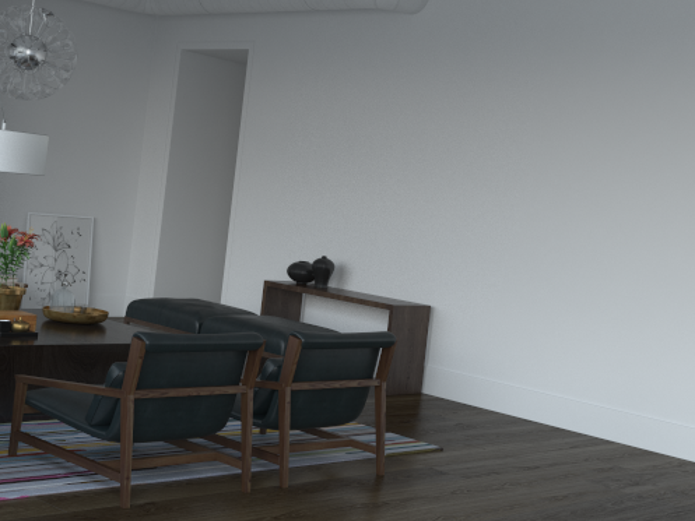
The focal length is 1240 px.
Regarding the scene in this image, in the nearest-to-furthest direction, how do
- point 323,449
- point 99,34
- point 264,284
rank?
point 323,449
point 264,284
point 99,34

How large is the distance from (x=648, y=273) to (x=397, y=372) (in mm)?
1935

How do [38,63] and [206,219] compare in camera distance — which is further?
[206,219]

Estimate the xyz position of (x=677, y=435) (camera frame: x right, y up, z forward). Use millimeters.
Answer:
(1947, -1030, 7304)

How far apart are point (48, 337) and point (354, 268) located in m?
3.06

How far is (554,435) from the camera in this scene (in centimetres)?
764

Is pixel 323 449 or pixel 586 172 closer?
pixel 323 449

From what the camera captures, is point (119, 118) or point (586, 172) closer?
point (586, 172)

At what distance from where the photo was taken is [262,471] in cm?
593

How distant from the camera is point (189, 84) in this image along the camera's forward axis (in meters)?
11.1

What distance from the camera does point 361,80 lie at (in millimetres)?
9338

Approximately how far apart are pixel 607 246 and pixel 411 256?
1668 mm

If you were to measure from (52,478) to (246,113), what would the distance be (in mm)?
5366

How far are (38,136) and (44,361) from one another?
1.18 meters

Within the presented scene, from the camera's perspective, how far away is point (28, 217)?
10.6 metres

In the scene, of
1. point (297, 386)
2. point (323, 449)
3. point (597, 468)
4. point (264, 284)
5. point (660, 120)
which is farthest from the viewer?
point (264, 284)

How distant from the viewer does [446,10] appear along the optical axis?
8.74m

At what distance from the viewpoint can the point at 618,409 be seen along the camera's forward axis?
7.62 m

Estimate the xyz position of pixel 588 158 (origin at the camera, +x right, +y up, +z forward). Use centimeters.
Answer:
(154, 65, 784)

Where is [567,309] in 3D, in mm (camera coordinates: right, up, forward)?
(1407, -313, 7917)

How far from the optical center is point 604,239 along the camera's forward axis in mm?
7727

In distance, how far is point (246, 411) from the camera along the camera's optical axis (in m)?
5.52

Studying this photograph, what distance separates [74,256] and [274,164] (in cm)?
212
